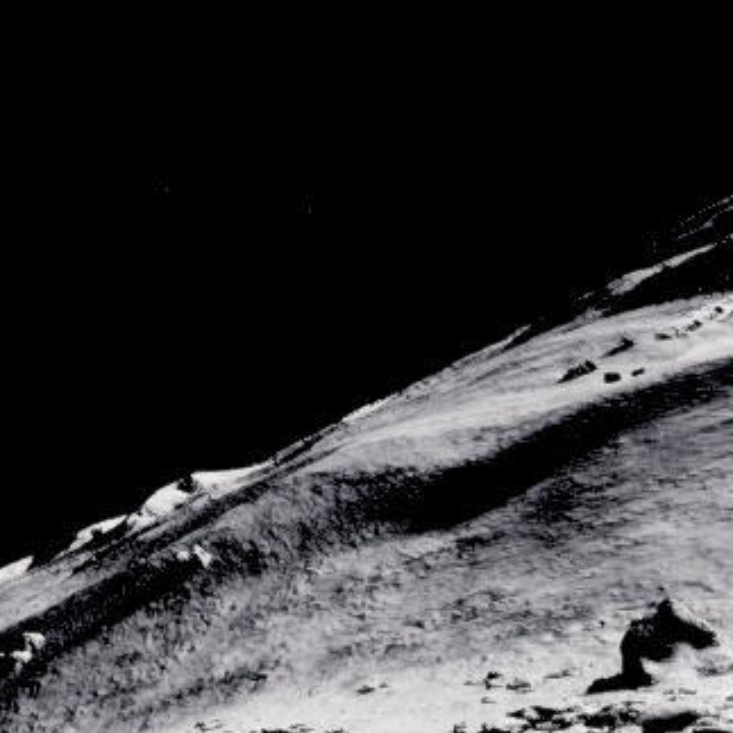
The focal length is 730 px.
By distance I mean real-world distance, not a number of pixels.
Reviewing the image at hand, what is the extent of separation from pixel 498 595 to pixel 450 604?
5170mm

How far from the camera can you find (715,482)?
148 ft

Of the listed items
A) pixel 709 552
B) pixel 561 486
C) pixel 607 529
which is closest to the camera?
pixel 709 552

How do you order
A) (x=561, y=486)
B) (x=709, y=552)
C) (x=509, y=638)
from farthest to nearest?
(x=561, y=486), (x=509, y=638), (x=709, y=552)

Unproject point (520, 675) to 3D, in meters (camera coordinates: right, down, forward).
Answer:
(6.28, 12.60, 28.60)

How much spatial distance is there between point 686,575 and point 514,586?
1558cm

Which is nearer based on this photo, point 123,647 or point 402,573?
point 402,573

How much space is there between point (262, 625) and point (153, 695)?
37.1ft

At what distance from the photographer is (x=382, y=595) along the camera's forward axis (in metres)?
61.7

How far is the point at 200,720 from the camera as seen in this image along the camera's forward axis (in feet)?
157

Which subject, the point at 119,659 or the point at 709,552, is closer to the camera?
the point at 709,552

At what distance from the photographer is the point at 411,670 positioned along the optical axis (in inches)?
1496

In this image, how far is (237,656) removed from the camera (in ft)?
206

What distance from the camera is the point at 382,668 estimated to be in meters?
42.2

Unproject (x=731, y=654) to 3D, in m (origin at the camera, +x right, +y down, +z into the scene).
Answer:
(11.27, 8.97, 21.62)

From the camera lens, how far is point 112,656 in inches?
3034

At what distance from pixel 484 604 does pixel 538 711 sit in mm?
28923

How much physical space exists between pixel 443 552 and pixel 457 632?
23490 mm

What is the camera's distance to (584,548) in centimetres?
4600

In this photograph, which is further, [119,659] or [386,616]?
[119,659]

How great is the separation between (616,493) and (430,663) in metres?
23.1

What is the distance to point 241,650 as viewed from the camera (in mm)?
64240

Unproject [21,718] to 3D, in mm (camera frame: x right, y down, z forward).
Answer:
(-33798, 34983, 71057)
